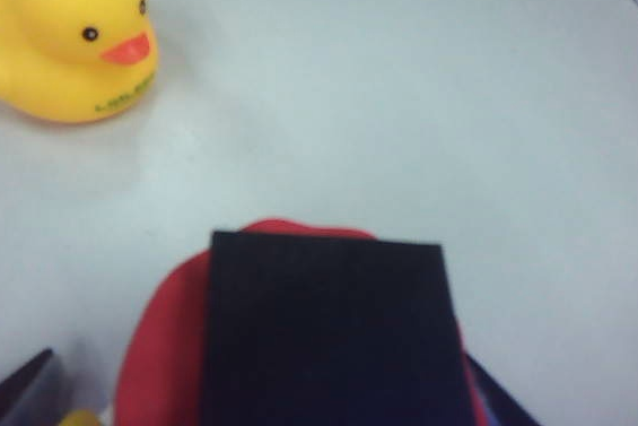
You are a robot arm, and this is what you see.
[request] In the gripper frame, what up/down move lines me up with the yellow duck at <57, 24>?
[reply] Move 52 millimetres up.
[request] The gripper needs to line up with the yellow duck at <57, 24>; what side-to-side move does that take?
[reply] Something like 41 millimetres to the left.
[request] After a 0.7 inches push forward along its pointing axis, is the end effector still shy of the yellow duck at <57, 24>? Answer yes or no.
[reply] Yes
